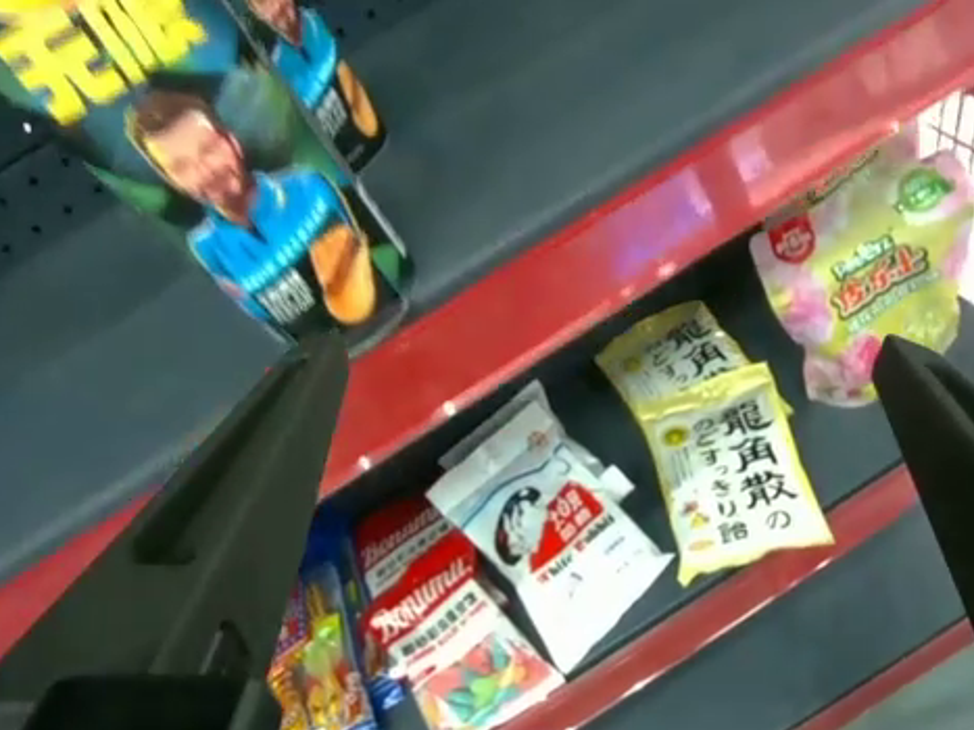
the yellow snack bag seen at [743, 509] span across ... 5 inches
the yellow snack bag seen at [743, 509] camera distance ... 23 inches
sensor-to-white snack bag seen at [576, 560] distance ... 24 inches
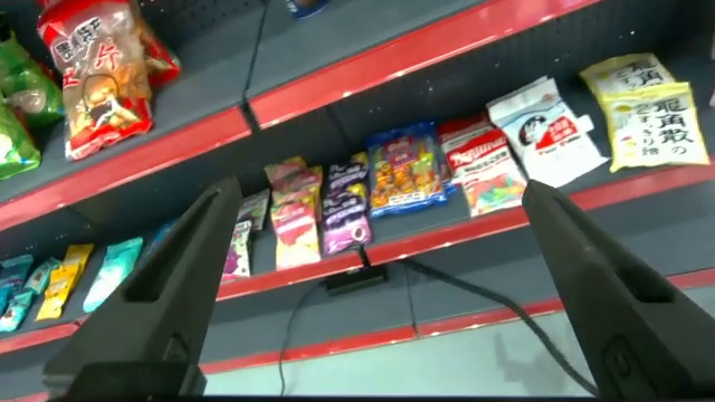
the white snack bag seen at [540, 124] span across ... 5 inches
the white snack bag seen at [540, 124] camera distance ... 28 inches
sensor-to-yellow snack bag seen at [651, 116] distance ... 26 inches
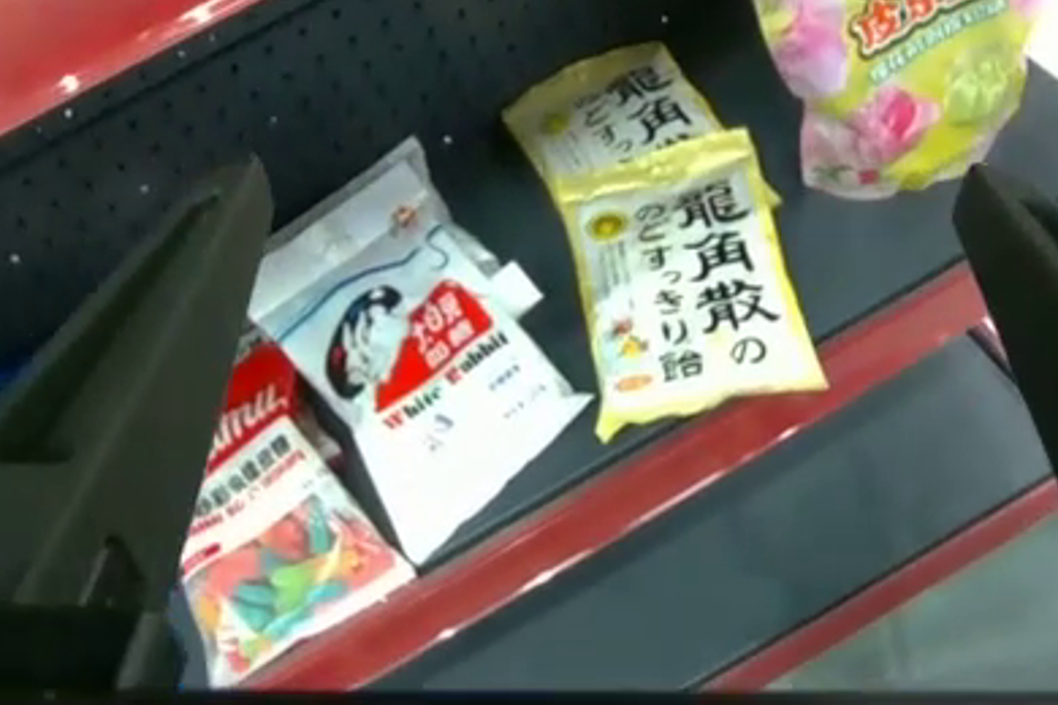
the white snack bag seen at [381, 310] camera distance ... 22 inches
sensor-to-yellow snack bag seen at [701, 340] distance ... 20 inches
